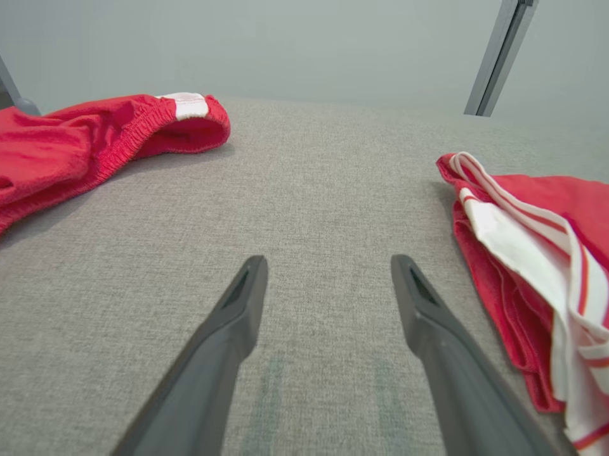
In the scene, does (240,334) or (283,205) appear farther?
(283,205)

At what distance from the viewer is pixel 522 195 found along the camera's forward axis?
18.5cm

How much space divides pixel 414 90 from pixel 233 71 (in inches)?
14.54

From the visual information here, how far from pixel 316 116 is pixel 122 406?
0.30 m

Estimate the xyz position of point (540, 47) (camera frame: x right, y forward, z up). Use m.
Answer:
(0.461, 0.560, 0.356)

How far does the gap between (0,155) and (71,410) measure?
0.17 metres

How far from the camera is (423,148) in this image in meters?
0.28

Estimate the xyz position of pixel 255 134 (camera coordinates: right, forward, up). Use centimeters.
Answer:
(-4.4, 29.8, 8.7)

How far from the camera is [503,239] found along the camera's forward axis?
15.1cm

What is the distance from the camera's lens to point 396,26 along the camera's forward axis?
56.5cm

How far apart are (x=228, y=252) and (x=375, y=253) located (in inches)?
3.40

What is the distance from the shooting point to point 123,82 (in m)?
0.68

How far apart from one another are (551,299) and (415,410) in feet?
0.25

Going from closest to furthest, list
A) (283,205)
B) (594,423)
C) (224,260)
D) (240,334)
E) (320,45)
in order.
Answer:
(240,334) → (594,423) → (224,260) → (283,205) → (320,45)

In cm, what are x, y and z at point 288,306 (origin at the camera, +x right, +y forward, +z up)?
(-0.8, 15.8, -4.0)

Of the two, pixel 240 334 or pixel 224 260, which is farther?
pixel 224 260

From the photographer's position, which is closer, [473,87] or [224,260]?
[224,260]

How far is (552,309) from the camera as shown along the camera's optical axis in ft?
0.39

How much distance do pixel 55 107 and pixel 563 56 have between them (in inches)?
42.47

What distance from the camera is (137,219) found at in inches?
8.18

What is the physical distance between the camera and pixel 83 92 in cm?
70.5

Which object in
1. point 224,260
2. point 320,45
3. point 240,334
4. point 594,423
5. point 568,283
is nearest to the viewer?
point 240,334

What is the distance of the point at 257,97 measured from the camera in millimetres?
674
